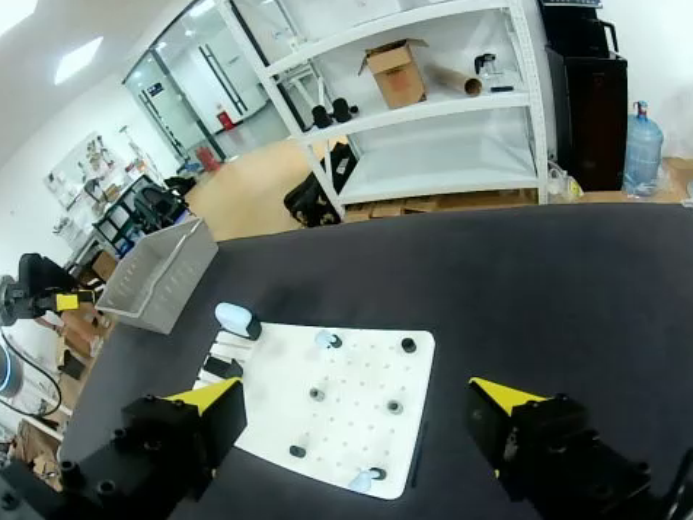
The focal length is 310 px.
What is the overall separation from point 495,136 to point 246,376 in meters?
1.78

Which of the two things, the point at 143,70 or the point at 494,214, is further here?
the point at 143,70

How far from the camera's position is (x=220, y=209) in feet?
9.52

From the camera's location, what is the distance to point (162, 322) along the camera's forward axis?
472 millimetres

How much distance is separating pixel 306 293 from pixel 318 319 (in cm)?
5.1

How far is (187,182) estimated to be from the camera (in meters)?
3.77

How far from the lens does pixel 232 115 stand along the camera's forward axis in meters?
3.65

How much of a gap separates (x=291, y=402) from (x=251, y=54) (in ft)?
4.68

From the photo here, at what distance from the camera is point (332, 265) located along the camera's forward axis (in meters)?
0.41

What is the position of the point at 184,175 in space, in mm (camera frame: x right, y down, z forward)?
(-2415, -1275, 4012)

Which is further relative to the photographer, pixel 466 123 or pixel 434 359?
pixel 466 123

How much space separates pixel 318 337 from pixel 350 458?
138mm

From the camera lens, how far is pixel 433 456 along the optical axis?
8.05 inches

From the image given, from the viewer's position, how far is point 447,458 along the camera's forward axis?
199 millimetres

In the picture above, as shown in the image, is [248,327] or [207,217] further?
[207,217]

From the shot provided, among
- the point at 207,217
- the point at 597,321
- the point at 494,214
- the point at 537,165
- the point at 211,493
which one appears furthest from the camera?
the point at 207,217

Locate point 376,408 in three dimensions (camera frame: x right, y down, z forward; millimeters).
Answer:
(25, 131, 250)

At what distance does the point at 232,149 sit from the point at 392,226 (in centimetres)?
434.5

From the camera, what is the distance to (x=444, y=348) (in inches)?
10.59

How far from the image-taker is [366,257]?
0.40 m

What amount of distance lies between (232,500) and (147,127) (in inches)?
181.91

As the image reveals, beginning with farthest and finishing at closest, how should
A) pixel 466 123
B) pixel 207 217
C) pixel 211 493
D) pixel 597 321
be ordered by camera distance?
pixel 207 217 → pixel 466 123 → pixel 211 493 → pixel 597 321

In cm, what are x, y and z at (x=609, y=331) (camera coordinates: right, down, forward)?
(23.9, 6.2, 19.9)
